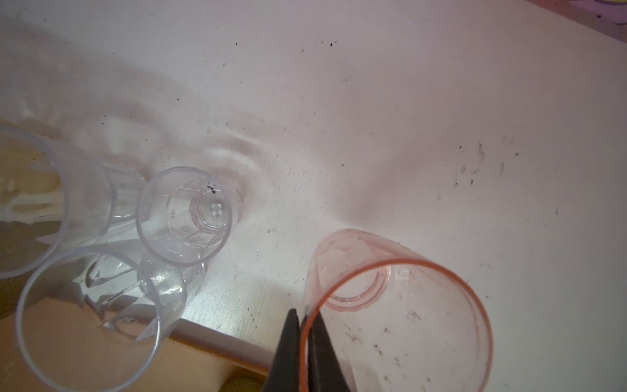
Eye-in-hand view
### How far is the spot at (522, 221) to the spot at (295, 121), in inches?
10.0 inches.

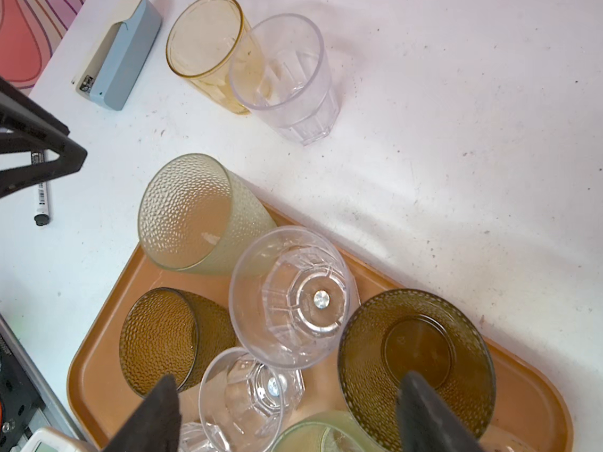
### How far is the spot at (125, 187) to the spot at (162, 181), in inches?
7.9 inches.

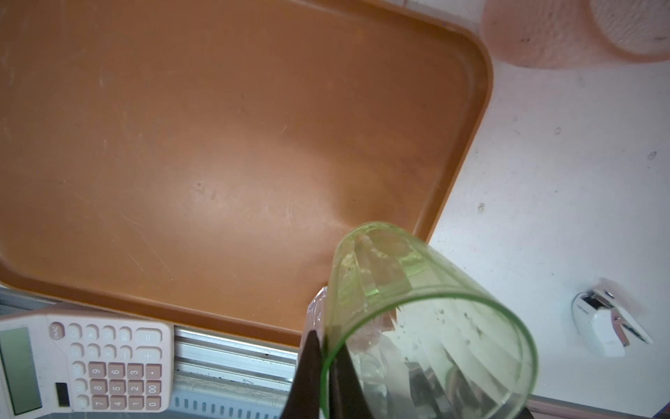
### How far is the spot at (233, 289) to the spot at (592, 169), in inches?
12.3 inches.

